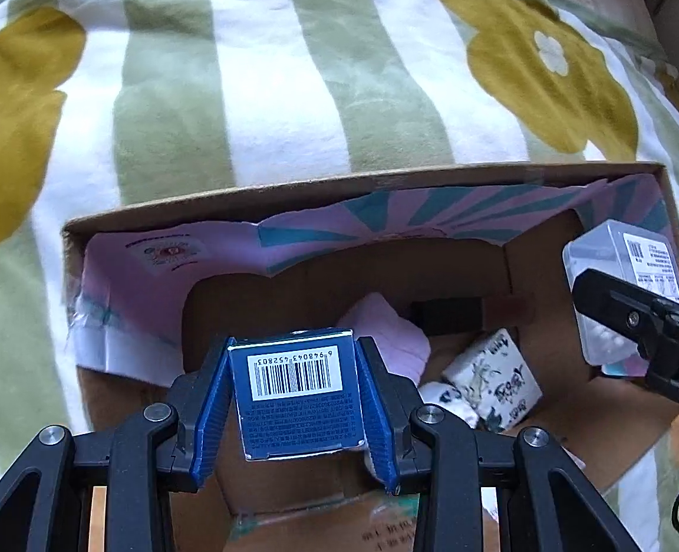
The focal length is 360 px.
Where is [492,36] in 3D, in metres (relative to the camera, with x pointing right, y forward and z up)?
(0.149, 0.261, 0.214)

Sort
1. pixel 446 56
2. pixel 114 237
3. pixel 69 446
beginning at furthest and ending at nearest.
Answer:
pixel 446 56
pixel 114 237
pixel 69 446

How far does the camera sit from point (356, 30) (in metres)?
0.231

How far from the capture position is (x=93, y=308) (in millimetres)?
108

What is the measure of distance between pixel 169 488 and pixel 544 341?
0.817 feet

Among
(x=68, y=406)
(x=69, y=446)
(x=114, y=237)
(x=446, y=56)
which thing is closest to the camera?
(x=69, y=446)

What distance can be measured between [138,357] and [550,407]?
0.265 meters

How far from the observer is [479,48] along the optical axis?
25.4 centimetres

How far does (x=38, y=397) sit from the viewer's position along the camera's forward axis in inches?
5.75

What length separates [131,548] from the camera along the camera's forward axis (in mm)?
40

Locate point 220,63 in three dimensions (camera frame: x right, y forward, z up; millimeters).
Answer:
(-76, 204, 142)

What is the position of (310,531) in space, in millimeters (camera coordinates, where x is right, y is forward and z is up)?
(-11, 167, -143)

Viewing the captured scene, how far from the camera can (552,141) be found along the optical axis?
245mm

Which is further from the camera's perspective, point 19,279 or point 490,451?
point 19,279

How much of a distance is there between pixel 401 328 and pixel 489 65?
0.233 meters

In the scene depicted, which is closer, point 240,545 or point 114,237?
point 114,237

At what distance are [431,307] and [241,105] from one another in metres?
0.164

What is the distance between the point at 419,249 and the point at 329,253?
0.057 m

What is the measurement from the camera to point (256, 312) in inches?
7.64

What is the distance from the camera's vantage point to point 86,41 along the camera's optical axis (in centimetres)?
19.3

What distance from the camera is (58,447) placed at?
0.056m

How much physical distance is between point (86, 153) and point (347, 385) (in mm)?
193

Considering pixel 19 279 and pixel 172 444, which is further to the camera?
pixel 19 279
